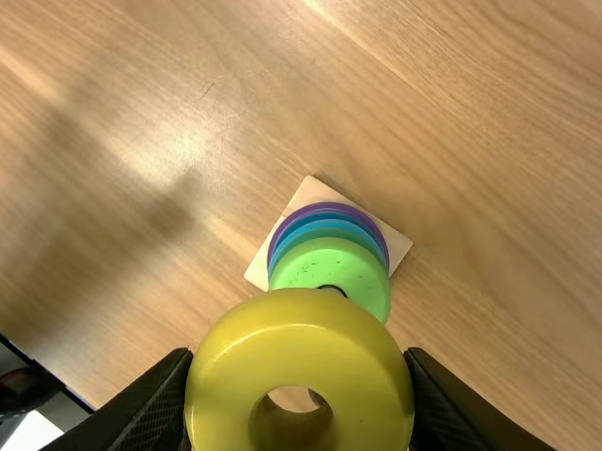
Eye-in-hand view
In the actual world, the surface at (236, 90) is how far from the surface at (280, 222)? 9.9 cm
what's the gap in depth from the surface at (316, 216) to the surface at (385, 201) 6.3 cm
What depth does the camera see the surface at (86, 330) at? 29.6 cm
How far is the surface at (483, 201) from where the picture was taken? 27.0 cm
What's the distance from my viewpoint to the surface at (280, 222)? 26.1 cm
